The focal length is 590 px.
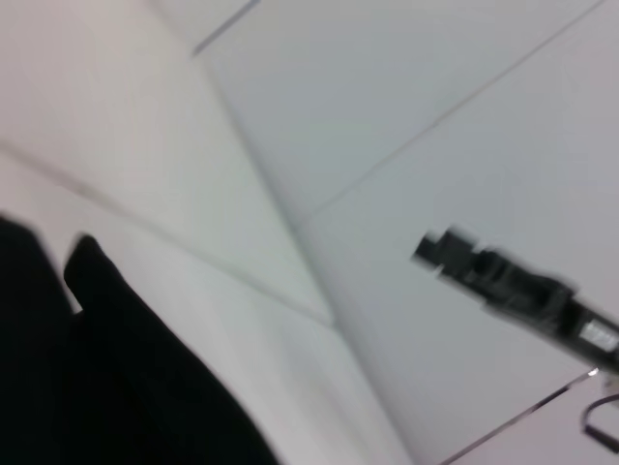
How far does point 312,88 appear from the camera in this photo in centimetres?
93.3

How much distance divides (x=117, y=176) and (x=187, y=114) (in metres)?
0.29

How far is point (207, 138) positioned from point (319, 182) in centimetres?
22.2

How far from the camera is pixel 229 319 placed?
448 mm

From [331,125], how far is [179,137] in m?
0.34

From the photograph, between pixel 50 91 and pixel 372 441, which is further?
pixel 372 441

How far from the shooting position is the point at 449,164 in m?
0.80

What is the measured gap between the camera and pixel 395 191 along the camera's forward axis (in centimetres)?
82.4

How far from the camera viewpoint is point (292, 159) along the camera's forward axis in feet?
2.99

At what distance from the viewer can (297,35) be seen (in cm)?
97.5

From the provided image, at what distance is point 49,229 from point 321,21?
2.462ft

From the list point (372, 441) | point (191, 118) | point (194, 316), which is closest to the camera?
point (194, 316)

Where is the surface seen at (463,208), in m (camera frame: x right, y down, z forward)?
(0.211, -0.036, 0.777)

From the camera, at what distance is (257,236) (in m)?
0.65

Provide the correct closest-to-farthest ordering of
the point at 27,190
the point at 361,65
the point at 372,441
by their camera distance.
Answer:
the point at 27,190, the point at 372,441, the point at 361,65

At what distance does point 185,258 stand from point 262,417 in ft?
0.43

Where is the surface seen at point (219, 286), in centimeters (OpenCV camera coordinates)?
(-6.7, 4.0, 46.8)

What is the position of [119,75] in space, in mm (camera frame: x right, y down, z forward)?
(-175, -153, 567)

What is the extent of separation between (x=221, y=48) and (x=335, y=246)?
43.7 centimetres

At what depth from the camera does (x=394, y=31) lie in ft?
2.94

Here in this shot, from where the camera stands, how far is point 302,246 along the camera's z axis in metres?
0.83

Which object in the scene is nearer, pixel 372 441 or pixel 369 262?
pixel 372 441
